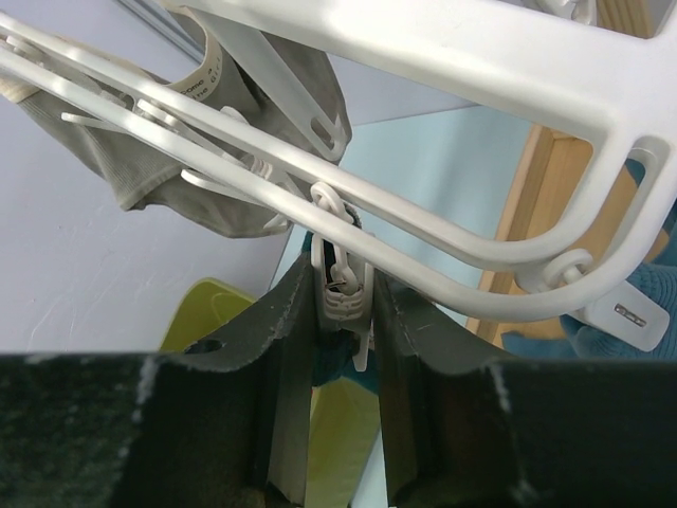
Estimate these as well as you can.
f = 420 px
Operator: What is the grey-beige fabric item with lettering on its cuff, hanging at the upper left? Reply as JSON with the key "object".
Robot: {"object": "sock"}
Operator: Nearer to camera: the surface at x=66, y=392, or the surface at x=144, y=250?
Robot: the surface at x=66, y=392
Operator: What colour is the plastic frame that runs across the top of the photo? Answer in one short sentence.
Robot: The plastic frame is white.
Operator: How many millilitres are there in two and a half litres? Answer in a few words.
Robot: 2,500 millilitres
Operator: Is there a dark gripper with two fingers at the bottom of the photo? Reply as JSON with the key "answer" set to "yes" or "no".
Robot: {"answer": "yes"}
